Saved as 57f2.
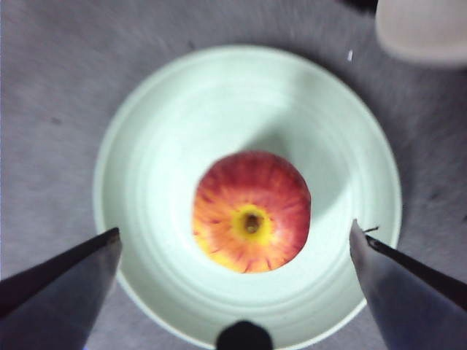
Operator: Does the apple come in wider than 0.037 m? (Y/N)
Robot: Y
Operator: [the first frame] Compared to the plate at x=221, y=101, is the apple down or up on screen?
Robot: Down
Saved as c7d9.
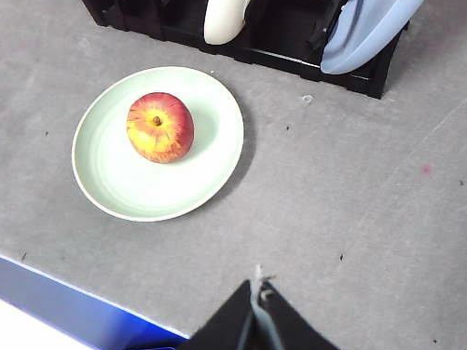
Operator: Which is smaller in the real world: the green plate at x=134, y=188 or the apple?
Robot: The apple
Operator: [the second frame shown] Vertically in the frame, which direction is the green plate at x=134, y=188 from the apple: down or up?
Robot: Down
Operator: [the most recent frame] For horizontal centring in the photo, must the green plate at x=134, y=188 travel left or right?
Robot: Right
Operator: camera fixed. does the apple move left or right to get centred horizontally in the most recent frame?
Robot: Right
